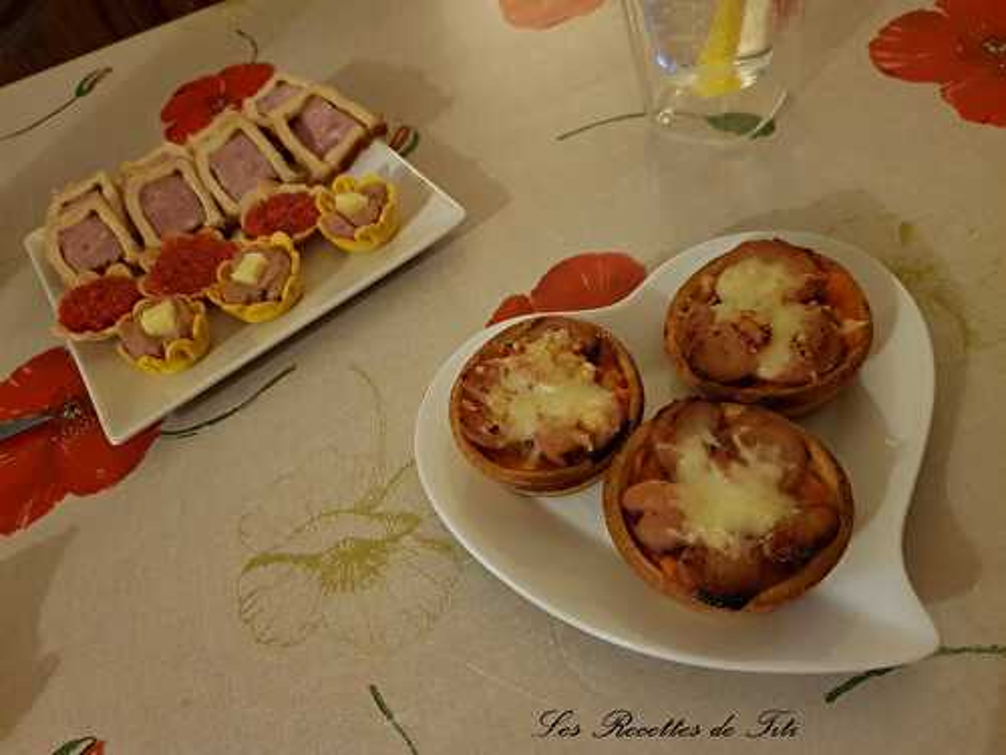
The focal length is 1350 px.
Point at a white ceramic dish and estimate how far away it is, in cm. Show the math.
Pixel: (656, 623)
Edge pixels: (447, 522), (914, 482)
Size in the image = √((914 − 447)² + (522 − 482)²) = 469 px
Actual size ≈ 18.7 cm
Distance = focal length × actual size ÷ size in the image = 1350 × 18.7 ÷ 469 = 53.8 cm
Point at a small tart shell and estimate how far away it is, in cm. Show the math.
Pixel: (666, 572)
Edge pixels: (604, 510), (852, 532)
Size in the image = √((852 − 604)² + (532 − 510)²) = 249 px
Actual size ≈ 9.4 cm
Distance = focal length × actual size ÷ size in the image = 1350 × 9.4 ÷ 249 = 51.0 cm
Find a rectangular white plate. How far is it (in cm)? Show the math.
Pixel: (238, 339)
Edge pixels: (89, 391), (455, 202)
Size in the image = √((455 − 89)² + (391 − 202)²) = 412 px
Actual size ≈ 20.6 cm
Distance = focal length × actual size ÷ size in the image = 1350 × 20.6 ÷ 412 = 67.5 cm
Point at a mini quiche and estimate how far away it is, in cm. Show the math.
Pixel: (727, 506)
Edge pixels: (606, 480), (850, 532)
Size in the image = √((850 − 606)² + (532 − 480)²) = 249 px
Actual size ≈ 9.4 cm
Distance = focal length × actual size ÷ size in the image = 1350 × 9.4 ÷ 249 = 51.0 cm
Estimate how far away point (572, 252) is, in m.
0.665
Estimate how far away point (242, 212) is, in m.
0.711
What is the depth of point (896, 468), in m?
0.528
